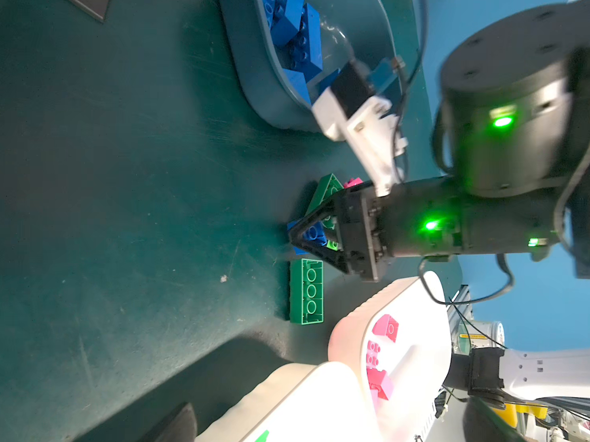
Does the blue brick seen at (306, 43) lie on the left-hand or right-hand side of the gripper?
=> left
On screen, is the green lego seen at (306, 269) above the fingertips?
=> yes
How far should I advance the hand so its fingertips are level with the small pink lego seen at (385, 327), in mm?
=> 234 millimetres
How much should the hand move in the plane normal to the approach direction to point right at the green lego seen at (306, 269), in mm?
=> 22 millimetres to the left, 56 millimetres down
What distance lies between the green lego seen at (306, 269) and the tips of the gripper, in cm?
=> 19 centimetres
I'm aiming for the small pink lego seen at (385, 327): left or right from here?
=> right
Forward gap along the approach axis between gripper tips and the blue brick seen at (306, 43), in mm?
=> 286 millimetres
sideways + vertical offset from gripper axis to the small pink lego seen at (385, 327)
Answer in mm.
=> 83 millimetres to the right, 178 millimetres down
